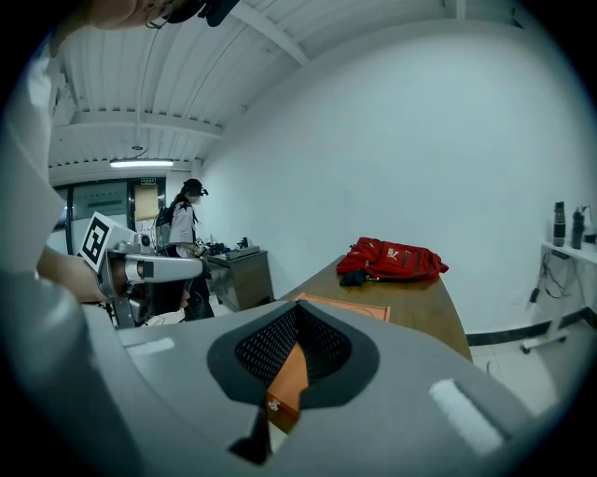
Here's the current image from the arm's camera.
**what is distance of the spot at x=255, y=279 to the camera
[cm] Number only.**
145.9

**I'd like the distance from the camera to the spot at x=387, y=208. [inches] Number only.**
31.5

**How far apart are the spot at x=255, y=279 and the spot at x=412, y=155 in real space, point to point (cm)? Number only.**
171.5

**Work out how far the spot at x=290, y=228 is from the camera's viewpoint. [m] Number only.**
1.311

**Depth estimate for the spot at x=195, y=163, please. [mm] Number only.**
2666

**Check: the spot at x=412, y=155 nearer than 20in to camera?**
no

